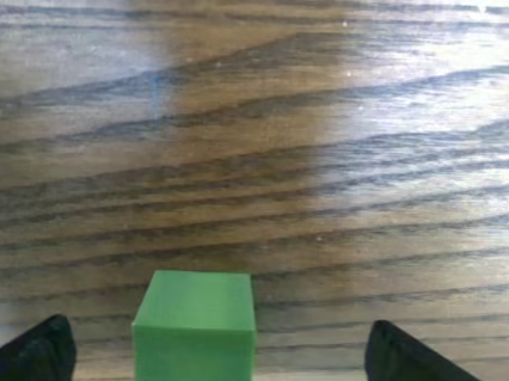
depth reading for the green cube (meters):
0.08
